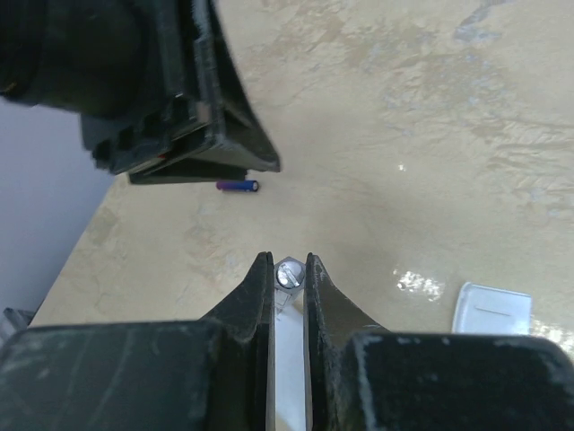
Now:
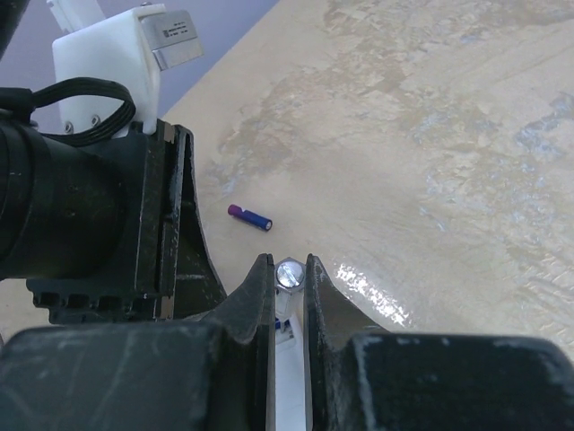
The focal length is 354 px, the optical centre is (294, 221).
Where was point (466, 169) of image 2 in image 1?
[417, 78]
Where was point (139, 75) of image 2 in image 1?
hidden
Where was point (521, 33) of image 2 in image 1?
out of view
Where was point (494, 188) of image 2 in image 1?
[446, 84]
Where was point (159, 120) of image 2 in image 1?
moved
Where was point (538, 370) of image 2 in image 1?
on the gripper
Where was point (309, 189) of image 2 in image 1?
[284, 145]
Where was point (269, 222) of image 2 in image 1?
[255, 182]
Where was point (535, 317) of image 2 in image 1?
[511, 178]
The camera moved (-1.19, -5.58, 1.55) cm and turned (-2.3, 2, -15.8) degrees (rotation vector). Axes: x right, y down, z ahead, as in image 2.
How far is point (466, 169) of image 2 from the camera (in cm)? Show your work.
Same point in image 1: (417, 78)
Lens distortion: small
Corrected for the turn = (417, 78) rotated by (2.3, -2, 15.8) degrees = (441, 101)
Disparity in y = 101 - 169 = -68 px
Pixels from centre = 101 - 221 = -120 px
Depth = (focal length × move down - pixels from centre × move ahead) / disparity = (354 × (-5.58) - (-120) × 1.55) / (-68) = (-1975.32 - (-186)) / (-68) = -1789.32 / (-68) = 26.3 cm
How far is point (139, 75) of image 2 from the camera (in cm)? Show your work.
Same point in image 1: hidden, so can't triangulate
Estimated depth ≈ 15.3 cm
